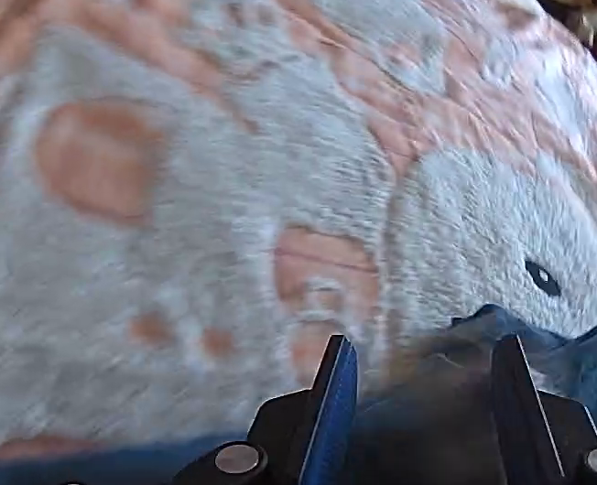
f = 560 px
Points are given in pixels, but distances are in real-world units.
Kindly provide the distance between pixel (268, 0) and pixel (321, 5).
~5.3 cm.
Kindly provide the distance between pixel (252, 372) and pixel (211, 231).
~5.0 cm.
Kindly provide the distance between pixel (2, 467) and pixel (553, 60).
~65.3 cm.
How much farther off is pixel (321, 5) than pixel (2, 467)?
~21.6 cm.
